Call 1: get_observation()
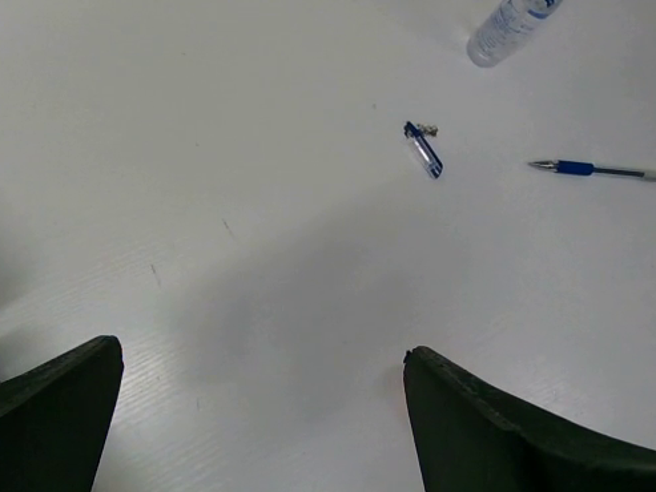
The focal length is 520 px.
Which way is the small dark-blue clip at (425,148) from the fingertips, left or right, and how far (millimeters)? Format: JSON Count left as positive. {"left_mm": -119}
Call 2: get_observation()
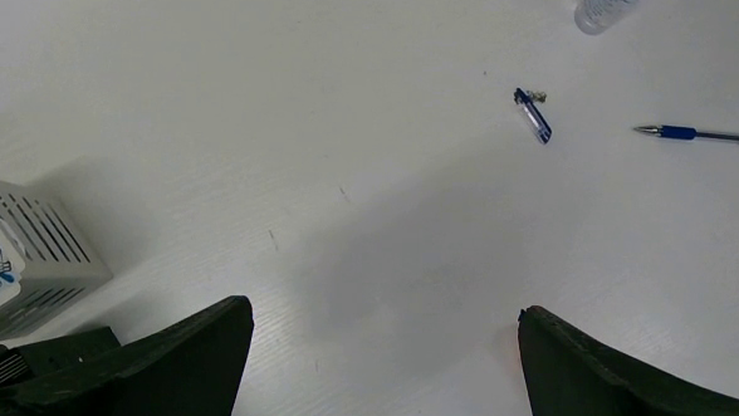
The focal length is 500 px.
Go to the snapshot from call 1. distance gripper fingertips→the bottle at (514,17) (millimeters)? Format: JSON {"result_mm": 351}
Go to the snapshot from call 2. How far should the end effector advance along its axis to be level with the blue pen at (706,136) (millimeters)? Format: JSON {"result_mm": 270}
